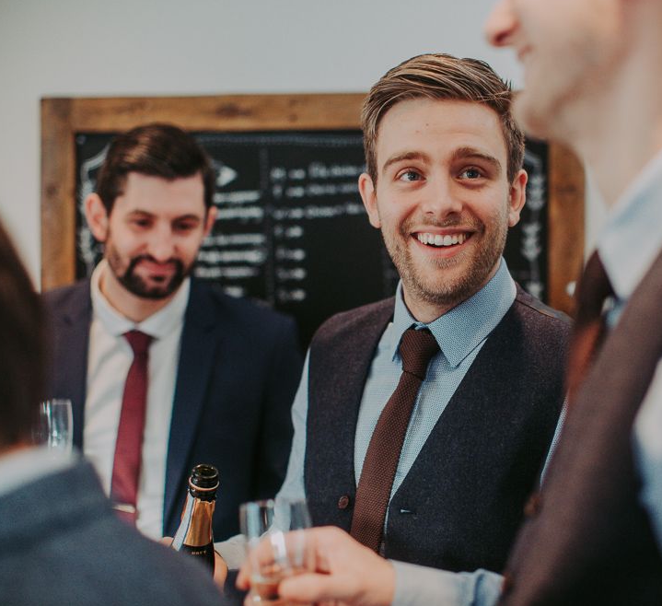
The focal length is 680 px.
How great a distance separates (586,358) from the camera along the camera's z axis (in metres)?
0.76

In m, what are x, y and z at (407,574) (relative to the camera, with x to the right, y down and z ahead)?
(0.11, 0.39, 0.99)

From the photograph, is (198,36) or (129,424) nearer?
(129,424)

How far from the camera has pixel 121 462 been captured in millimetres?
2027

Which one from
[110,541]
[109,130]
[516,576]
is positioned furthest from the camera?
[109,130]

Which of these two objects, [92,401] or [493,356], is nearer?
[493,356]

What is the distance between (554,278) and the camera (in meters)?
2.54

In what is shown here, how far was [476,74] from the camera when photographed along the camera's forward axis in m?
1.38

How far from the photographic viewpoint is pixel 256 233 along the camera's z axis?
8.71ft

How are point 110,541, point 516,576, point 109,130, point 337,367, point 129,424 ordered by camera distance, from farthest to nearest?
point 109,130 → point 129,424 → point 337,367 → point 516,576 → point 110,541

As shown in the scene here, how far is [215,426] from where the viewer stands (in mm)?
2102

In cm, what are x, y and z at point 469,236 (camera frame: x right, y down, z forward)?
(28, -14, 140)

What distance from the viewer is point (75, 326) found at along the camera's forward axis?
2249 mm

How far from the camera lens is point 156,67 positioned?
8.69 ft

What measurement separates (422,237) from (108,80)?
1795 millimetres

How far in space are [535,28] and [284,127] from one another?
1908 millimetres

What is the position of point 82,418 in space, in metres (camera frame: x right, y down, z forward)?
(-0.78, 0.36, 2.13)

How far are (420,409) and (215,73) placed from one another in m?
1.79

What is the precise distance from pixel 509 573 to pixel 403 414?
23.8 inches

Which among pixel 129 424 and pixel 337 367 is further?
pixel 129 424

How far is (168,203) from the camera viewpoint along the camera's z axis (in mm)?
2217

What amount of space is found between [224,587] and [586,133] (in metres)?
0.99

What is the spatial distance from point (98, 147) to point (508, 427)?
80.0 inches
